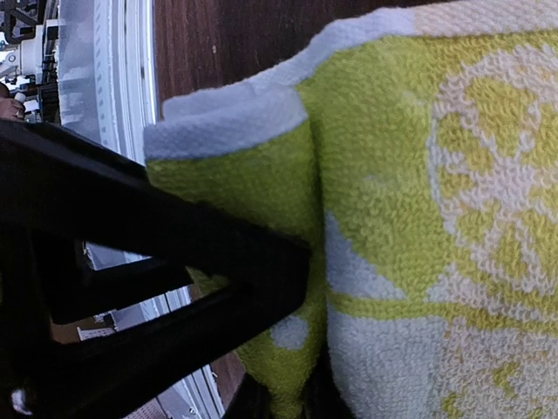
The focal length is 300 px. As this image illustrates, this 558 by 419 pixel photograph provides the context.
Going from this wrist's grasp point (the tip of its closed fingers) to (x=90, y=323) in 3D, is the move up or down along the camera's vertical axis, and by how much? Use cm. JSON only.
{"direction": "down", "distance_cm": 26.5}

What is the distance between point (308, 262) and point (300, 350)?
0.023m

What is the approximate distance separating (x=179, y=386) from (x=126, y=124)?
0.944 feet

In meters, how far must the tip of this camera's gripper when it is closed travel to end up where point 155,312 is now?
0.192

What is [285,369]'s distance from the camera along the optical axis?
0.066 metres

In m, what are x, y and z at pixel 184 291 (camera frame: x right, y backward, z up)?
(-0.063, -0.177, -0.054)

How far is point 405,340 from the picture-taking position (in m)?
0.050

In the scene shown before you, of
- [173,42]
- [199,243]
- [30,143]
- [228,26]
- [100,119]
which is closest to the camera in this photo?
[30,143]

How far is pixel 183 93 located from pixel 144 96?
48 millimetres

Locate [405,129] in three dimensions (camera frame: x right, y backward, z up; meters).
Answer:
(0.020, -0.044, 0.013)

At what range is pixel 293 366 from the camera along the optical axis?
2.61 inches

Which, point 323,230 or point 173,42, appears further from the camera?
point 173,42

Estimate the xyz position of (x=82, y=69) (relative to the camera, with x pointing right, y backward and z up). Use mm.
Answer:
(-222, -250, 153)

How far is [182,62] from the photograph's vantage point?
0.111m

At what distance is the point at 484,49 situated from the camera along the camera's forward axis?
1.47 inches

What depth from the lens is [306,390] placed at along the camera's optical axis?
0.073m

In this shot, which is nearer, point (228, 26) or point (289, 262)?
point (289, 262)

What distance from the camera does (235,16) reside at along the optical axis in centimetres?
8.4

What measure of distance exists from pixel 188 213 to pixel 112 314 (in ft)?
2.275

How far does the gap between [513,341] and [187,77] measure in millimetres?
136

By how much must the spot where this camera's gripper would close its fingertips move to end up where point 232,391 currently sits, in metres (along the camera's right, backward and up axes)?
(-0.038, -0.088, -0.076)

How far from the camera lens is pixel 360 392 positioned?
0.057 m

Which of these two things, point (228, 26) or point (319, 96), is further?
point (228, 26)

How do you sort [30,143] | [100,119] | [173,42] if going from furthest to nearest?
1. [100,119]
2. [173,42]
3. [30,143]

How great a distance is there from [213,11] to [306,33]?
0.154 feet

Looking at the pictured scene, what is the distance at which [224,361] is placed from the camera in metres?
0.169

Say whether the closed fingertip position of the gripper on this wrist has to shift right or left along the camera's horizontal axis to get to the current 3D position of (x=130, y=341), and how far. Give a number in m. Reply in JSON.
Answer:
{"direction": "left", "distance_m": 0.032}
